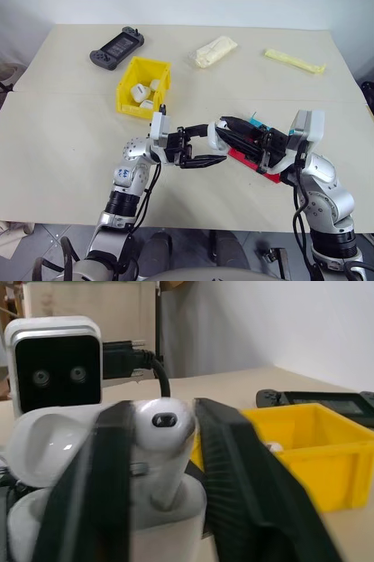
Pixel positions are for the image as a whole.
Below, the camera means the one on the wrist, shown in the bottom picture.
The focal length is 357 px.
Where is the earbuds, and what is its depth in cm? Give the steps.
Location: (161, 425)
Edges: (165, 398), (165, 511)
Apparent size = 511 - 398 = 113 px
True size ≈ 2.9 cm
Distance = focal length · true size / apparent size = 357 · 2.9 / 113 = 9.2 cm
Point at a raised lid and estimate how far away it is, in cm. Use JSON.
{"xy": [47, 433], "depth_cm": 10.5}
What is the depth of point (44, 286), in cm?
99.4
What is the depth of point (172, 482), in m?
0.090
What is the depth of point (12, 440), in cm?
10.3
